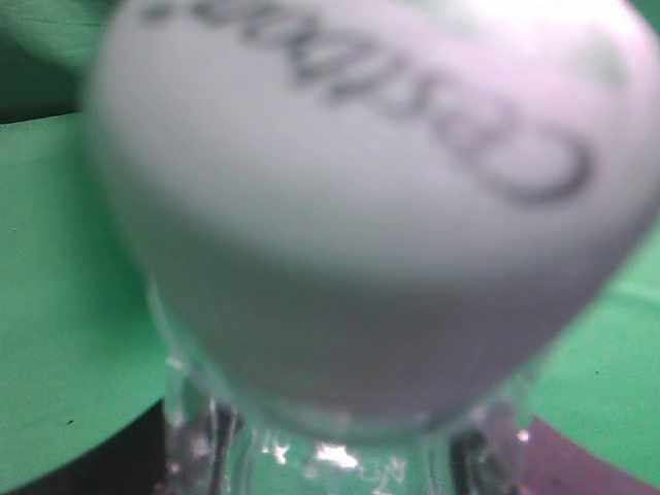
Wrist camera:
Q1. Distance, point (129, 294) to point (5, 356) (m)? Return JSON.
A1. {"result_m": 0.108}

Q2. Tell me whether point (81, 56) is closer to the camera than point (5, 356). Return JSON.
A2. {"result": false}

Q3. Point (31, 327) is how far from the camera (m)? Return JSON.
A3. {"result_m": 0.451}

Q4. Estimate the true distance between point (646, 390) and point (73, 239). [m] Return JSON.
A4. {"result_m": 0.560}

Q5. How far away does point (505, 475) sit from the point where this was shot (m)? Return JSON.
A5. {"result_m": 0.064}

